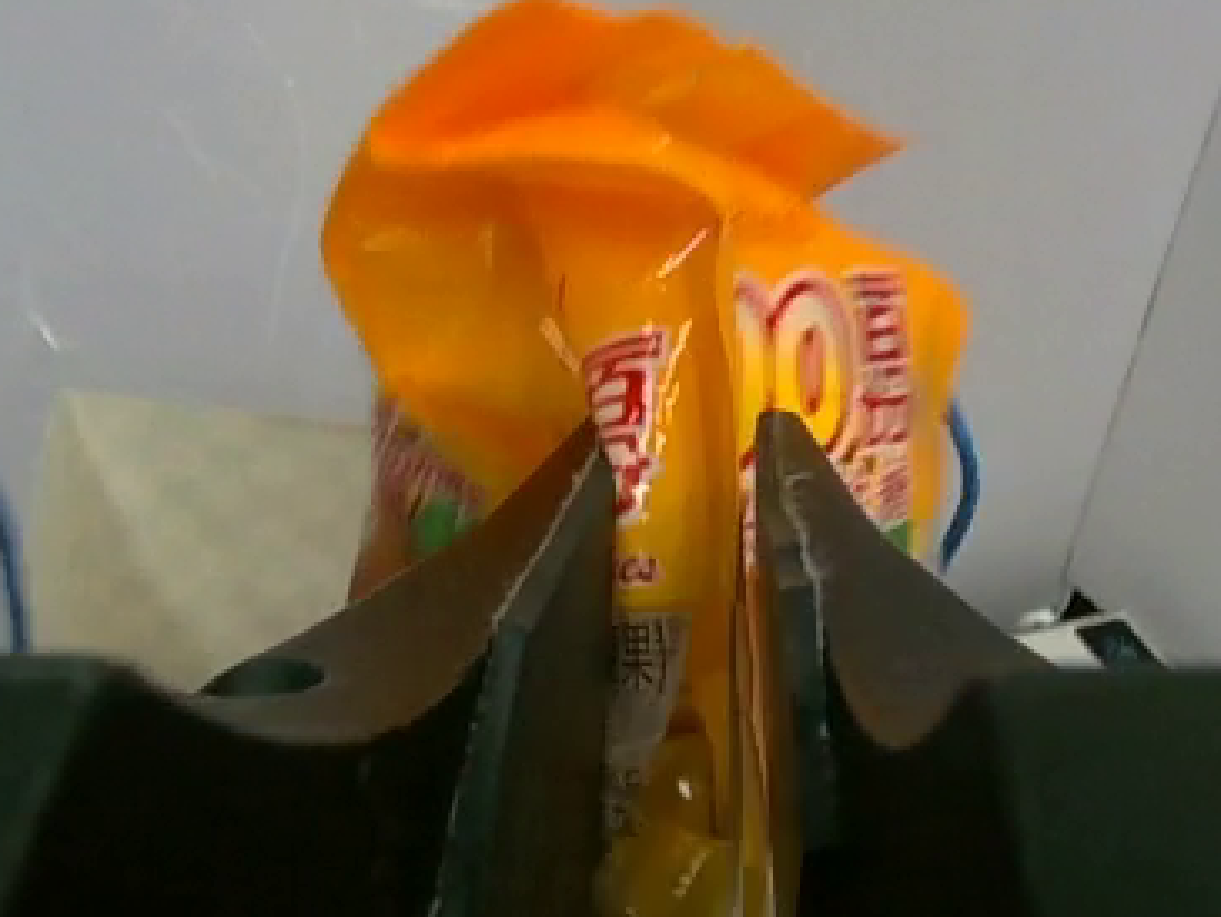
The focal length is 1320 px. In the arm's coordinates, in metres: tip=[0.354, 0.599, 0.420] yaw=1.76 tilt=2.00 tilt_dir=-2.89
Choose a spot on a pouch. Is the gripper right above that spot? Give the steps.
Pouch: at (580, 262)
Where the gripper would land: (691, 443)
Gap right in the picture ≈ -0.014 m
Gap up in the picture ≈ -0.008 m, after correcting for the viewing angle (in raw pixels, the point is above the landing spot)
Picture right, in the arm's axes = (cos(yaw), sin(yaw)) = (cos(1.76), sin(1.76)) = (-0.188, 0.982)
Picture up, in the arm's axes = (-sin(yaw), cos(yaw)) = (-0.982, -0.188)
Move = gap right · picture right + gap up · picture up = -0.014 · (-0.188, 0.982) + (-0.008) · (-0.982, -0.188) = (0.010, -0.012) m
Target = tip + move = (0.354, 0.599) + (0.010, -0.012) = (0.364, 0.587) m
Length of the move = √(0.010² + (-0.012)²) = 0.016 m
Lined up (within 0.02 m)? 0.016 < 0.02, so yes
